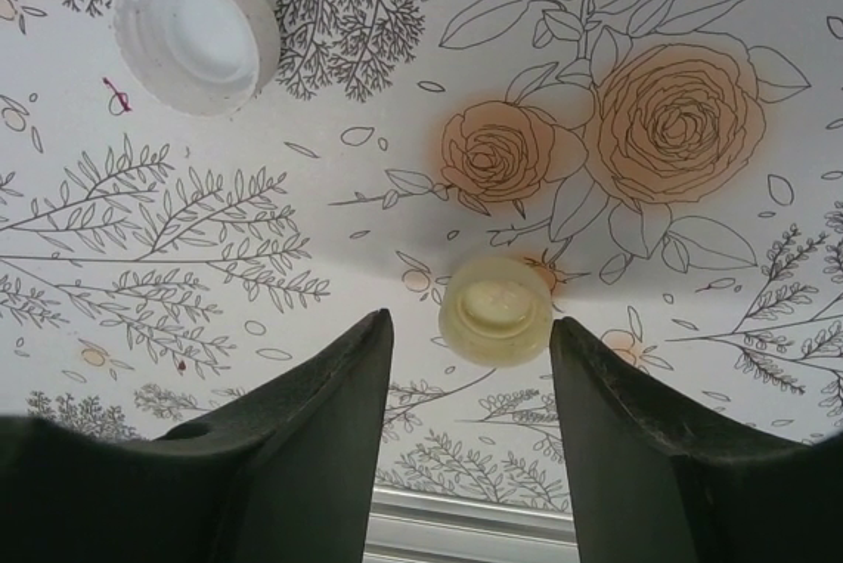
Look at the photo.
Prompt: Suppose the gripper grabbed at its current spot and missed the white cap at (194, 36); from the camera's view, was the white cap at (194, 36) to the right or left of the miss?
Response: left

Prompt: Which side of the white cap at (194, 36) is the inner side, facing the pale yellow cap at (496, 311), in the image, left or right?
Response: right

